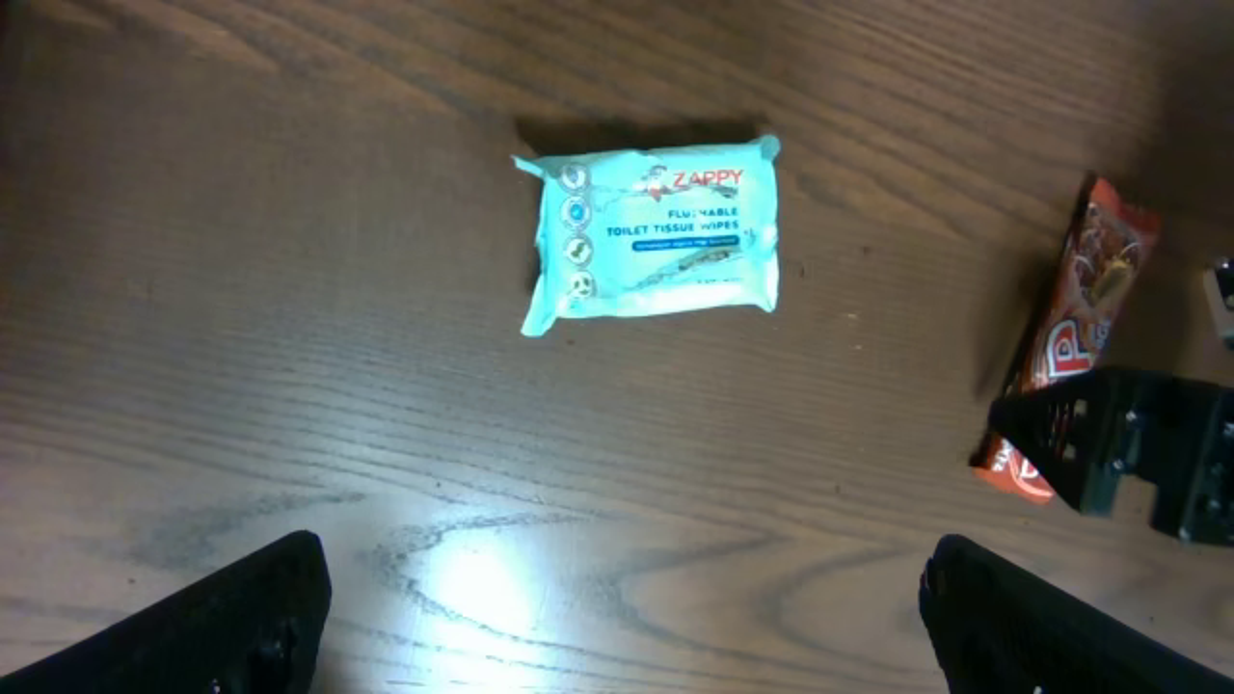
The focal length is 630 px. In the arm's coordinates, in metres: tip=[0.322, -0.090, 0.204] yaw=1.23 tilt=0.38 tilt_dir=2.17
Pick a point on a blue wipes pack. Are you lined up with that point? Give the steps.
Blue wipes pack: at (658, 238)
Going straight down, the gripper lands at: (516, 353)
Offset right in the picture ≈ 0.060 m
Offset up in the picture ≈ 0.055 m
Picture right, in the arm's axes = (cos(yaw), sin(yaw)) = (cos(1.23), sin(1.23)) = (0.334, 0.942)
Picture up, in the arm's axes = (-sin(yaw), cos(yaw)) = (-0.942, 0.334)
Move = offset right · picture right + offset up · picture up = 0.060 · (0.334, 0.942) + 0.055 · (-0.942, 0.334) = (-0.032, 0.075) m
Target = tip + move = (0.322, -0.090) + (-0.032, 0.075) = (0.290, -0.015) m
Length of the move = √((-0.032)² + 0.075²) = 0.082 m
Lined up (within 0.02 m)? 0.082 ≥ 0.02, so no
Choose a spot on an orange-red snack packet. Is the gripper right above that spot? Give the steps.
Orange-red snack packet: at (1115, 230)
Going straight down, the gripper lands at: (516, 353)
Offset right in the picture ≈ 0.347 m
Offset up in the picture ≈ 0.066 m
Picture right, in the arm's axes = (cos(yaw), sin(yaw)) = (cos(1.23), sin(1.23)) = (0.334, 0.942)
Picture up, in the arm's axes = (-sin(yaw), cos(yaw)) = (-0.942, 0.334)
Move = offset right · picture right + offset up · picture up = 0.347 · (0.334, 0.942) + 0.066 · (-0.942, 0.334) = (0.054, 0.349) m
Target = tip + move = (0.322, -0.090) + (0.054, 0.349) = (0.376, 0.259) m
Length of the move = √(0.054² + 0.349²) = 0.353 m
Lined up (within 0.02 m)? 0.353 ≥ 0.02, so no
